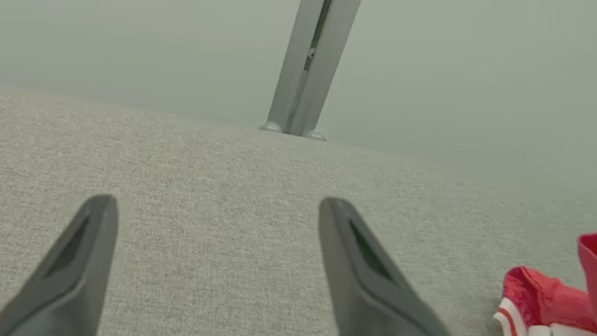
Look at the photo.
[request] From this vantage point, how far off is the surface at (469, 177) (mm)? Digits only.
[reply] 475
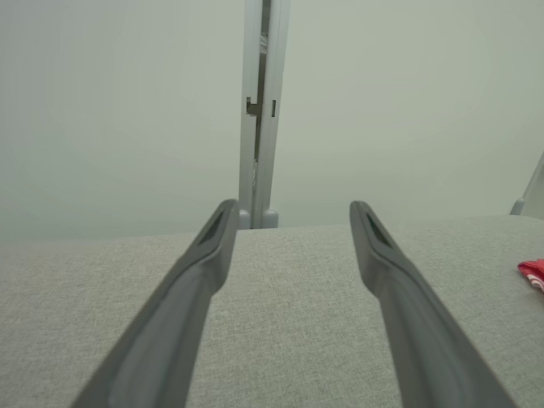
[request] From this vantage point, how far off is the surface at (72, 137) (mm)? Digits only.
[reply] 511
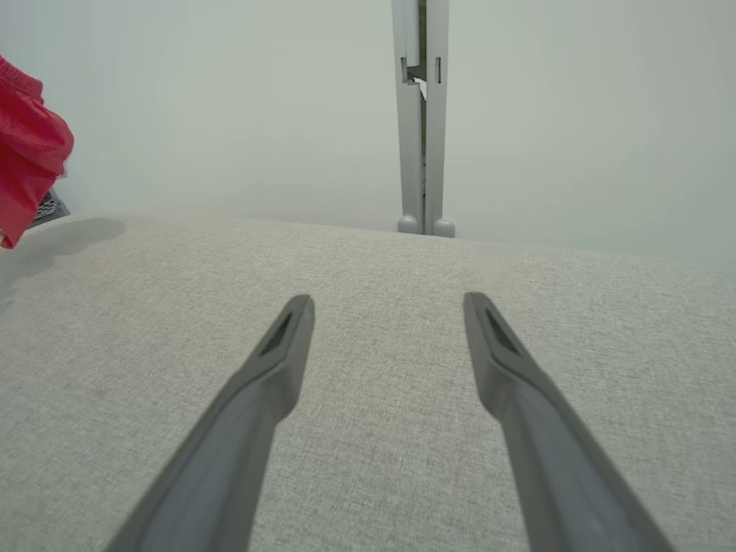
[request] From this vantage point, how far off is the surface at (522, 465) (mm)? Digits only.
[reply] 68
